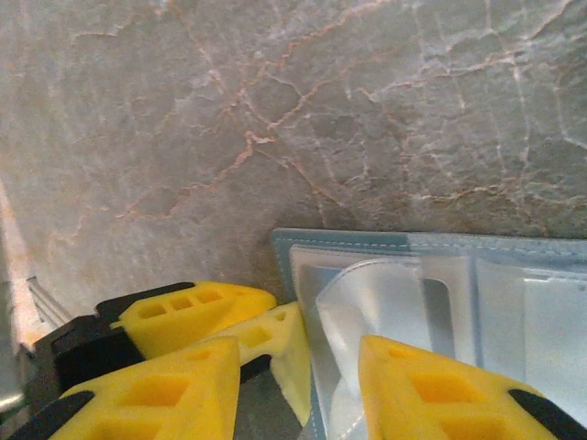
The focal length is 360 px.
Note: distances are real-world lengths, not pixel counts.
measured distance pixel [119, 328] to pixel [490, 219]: 12.3 centimetres
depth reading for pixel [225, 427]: 8.1 centimetres
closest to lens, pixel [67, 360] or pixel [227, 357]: pixel [227, 357]
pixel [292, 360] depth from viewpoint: 11.7 centimetres
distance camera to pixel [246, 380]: 10.1 centimetres
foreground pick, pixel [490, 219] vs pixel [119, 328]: pixel [490, 219]
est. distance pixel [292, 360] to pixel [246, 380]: 2.1 centimetres
